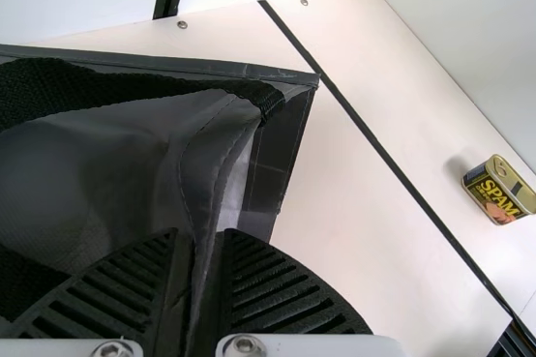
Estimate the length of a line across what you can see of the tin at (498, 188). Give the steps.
Actual span ≈ 9.4 cm
Opposite edges: (478, 165), (522, 217)
Span in pixels = sqrt((522 - 478)^2 + (217 - 165)^2) = 68 px
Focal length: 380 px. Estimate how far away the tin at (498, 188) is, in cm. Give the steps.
Distance = focal length * actual span / span in pixels = 380 * 9.4 / 68 = 52.5 cm
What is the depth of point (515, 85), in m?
0.641
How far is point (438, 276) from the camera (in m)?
0.485
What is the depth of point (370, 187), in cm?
51.0
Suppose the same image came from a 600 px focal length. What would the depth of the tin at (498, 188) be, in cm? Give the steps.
Distance = focal length * actual span / span in pixels = 600 * 9.4 / 68 = 82.9 cm
